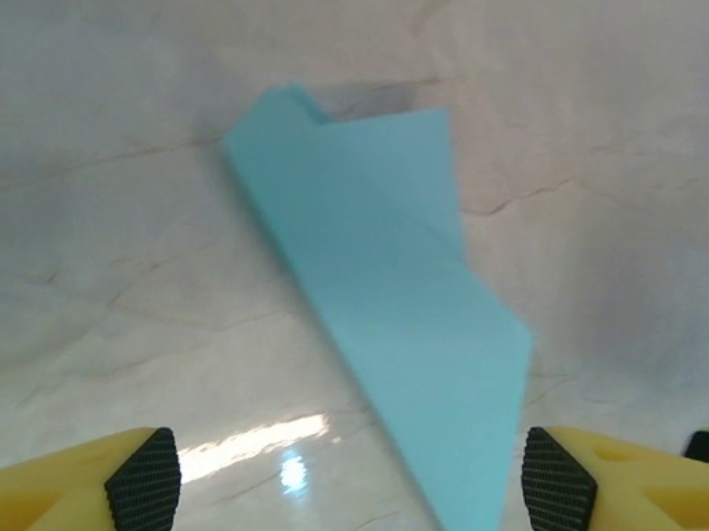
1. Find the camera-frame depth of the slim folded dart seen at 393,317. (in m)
0.182 meters
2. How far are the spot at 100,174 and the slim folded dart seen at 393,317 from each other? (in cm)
9.9 centimeters
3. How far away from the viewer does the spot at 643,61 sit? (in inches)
9.7 inches
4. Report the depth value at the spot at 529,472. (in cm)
9.4 centimeters
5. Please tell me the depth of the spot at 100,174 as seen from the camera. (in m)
0.129 meters
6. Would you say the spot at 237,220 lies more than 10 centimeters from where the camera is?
Yes
